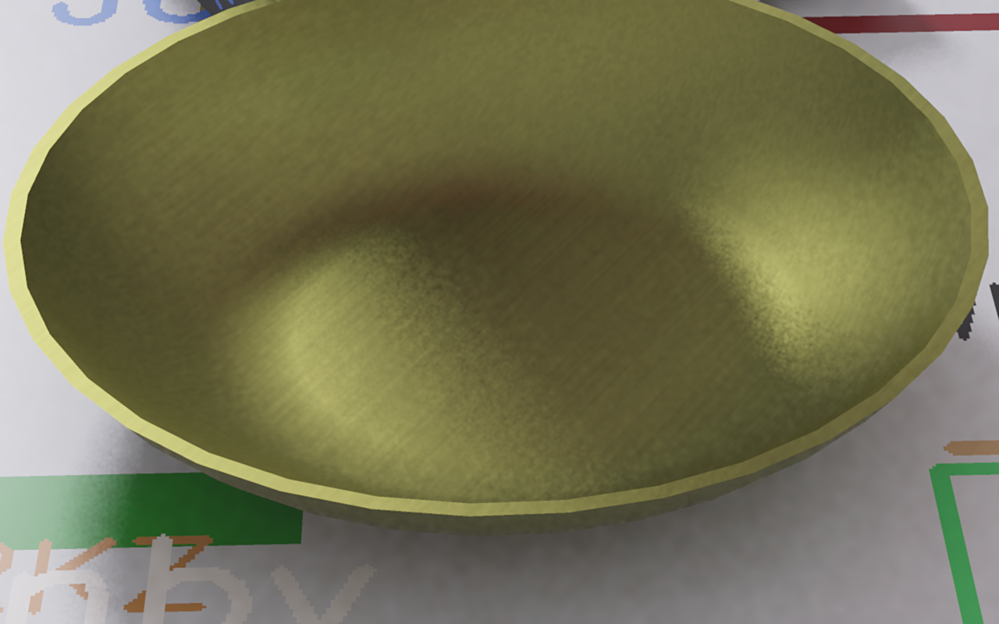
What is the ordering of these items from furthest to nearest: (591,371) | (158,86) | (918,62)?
(918,62), (158,86), (591,371)

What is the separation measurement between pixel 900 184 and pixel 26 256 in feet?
0.52

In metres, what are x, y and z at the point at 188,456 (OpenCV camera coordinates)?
(-0.049, 0.023, 0.444)

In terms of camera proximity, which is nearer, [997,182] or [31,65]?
[997,182]

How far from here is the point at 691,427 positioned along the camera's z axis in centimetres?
49.4

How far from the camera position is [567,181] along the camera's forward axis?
21.86 inches

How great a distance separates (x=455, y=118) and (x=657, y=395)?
0.09 m

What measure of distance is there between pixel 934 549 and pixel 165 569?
0.13 meters

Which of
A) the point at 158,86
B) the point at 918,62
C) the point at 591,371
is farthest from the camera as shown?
the point at 918,62

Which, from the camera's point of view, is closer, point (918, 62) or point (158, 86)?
point (158, 86)

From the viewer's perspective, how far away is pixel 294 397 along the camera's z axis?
0.50 meters

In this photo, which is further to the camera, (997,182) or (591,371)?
(997,182)

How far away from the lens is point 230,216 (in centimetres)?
53.9

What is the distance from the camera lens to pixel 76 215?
1.686ft

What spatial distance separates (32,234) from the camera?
1.633ft

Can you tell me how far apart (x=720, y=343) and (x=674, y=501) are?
79mm

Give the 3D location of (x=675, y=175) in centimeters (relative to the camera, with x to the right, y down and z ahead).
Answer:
(3.4, -2.7, 55.1)

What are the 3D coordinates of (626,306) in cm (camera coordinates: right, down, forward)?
(2.3, -0.1, 52.3)

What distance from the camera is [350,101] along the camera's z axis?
1.838 ft

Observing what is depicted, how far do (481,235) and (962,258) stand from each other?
0.326 ft

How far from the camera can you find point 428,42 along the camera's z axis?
0.57 m

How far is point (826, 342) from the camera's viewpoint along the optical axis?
1.650 ft

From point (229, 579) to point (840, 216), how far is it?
13.7cm
